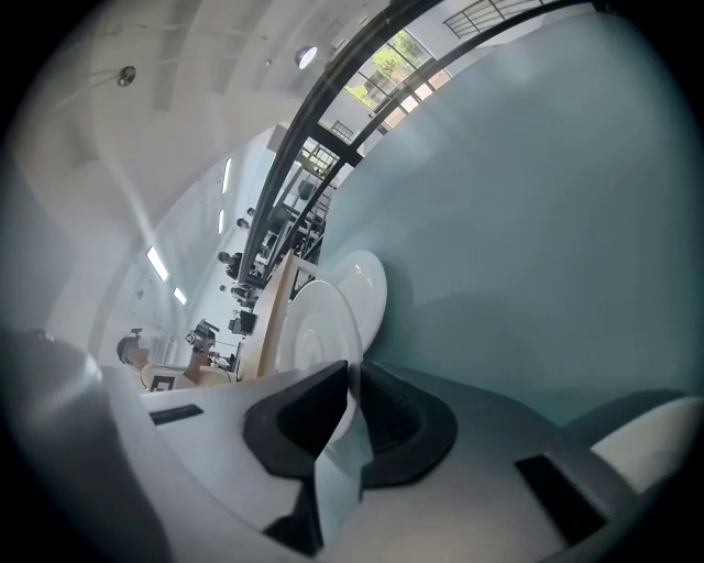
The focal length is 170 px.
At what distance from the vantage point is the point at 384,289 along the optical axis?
15.2cm

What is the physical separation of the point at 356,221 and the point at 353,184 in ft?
0.585

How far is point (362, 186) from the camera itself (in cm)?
33.8

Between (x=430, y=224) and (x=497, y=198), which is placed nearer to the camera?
(x=497, y=198)

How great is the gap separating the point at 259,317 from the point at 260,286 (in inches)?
25.55

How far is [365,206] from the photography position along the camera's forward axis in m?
0.286

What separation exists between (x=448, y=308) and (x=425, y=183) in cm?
15.5

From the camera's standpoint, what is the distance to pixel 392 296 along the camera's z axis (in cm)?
16.1

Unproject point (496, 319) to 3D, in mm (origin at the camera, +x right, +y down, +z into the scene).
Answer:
(87, 24, 82)

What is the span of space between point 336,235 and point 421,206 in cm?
21.1

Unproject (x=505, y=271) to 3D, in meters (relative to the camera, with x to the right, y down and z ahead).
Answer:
(0.098, -0.006, 0.086)

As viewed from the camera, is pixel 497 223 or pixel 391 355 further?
pixel 391 355

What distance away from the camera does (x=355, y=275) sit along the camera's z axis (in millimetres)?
213

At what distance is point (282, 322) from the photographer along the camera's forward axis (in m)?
0.736

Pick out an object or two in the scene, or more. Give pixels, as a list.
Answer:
- held plate (314, 324)

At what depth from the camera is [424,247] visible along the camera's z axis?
14.9 centimetres

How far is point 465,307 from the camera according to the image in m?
0.101

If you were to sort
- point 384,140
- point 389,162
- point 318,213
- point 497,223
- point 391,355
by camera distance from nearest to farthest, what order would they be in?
point 497,223 < point 391,355 < point 389,162 < point 384,140 < point 318,213
